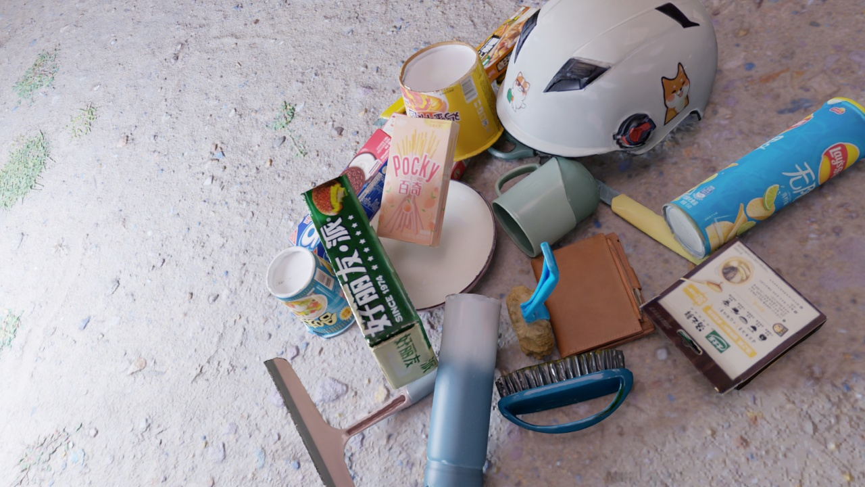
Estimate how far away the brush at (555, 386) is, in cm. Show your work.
Opposite edges: (497, 408), (633, 377)
True size across the line of sight ≈ 14.4 cm
Size in the image = √((633 - 497)² + (408 - 377)²) = 139 px
Focal length ≈ 620 px
Depth = focal length × true size / size in the image = 620 × 14.4 / 139 = 64.2 cm
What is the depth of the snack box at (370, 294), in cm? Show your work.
Opposite edges: (320, 185), (417, 379)
True size across the line of sight ≈ 25.2 cm
Size in the image = √((417 - 320)² + (379 - 185)²) = 217 px
Depth = focal length × true size / size in the image = 620 × 25.2 / 217 = 72.0 cm
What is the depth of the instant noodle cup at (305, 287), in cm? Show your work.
Opposite edges: (277, 255), (349, 327)
True size across the line of sight ≈ 13.3 cm
Size in the image = √((349 - 277)² + (327 - 255)²) = 102 px
Depth = focal length × true size / size in the image = 620 × 13.3 / 102 = 80.8 cm
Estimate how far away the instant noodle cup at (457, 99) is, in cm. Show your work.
Opposite edges: (426, 46), (471, 157)
True size across the line of sight ≈ 16.1 cm
Size in the image = √((471 - 426)² + (157 - 46)²) = 120 px
Depth = focal length × true size / size in the image = 620 × 16.1 / 120 = 83.2 cm
